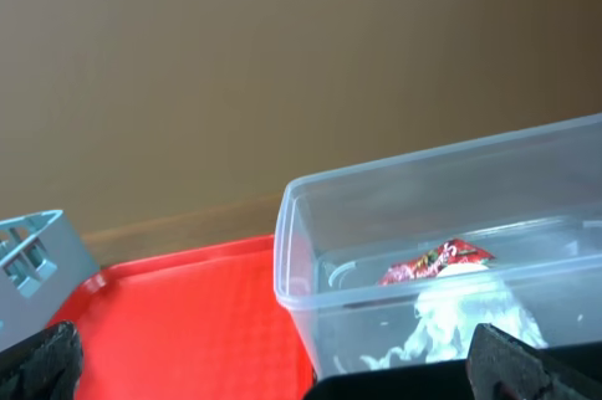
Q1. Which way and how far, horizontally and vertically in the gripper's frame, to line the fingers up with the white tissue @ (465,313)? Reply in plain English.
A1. Aligning the claw with the white tissue @ (465,313) in the end effector's frame takes 11.0 cm to the right and 8.8 cm down.

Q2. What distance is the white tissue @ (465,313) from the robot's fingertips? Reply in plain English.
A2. The separation between the fingertips and the white tissue @ (465,313) measures 18.0 cm.

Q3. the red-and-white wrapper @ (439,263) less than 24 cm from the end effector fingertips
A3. no

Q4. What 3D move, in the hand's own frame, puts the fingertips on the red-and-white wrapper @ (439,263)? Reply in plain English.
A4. In the gripper's own frame, the offset from the fingertips to the red-and-white wrapper @ (439,263) is 14.8 cm to the right, 13.8 cm down and 23.5 cm forward.

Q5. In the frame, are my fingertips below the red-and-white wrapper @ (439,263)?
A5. Yes.

